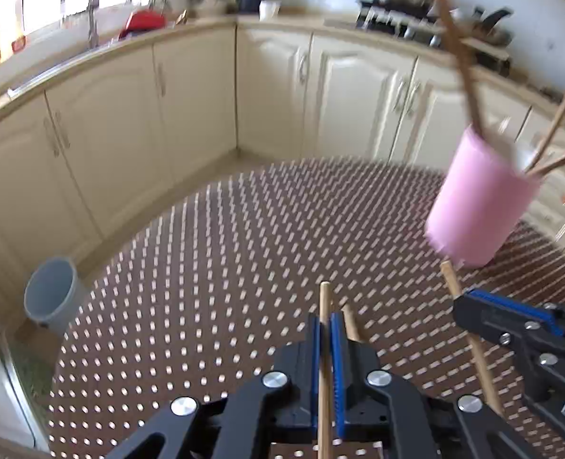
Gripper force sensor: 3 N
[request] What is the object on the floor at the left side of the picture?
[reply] A light blue-grey bucket or bin
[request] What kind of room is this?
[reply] A kitchen
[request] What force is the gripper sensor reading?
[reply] 3 N
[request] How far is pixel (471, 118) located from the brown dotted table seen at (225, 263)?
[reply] approximately 0.227 m
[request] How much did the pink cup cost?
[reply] I can't tell its price from the photo.
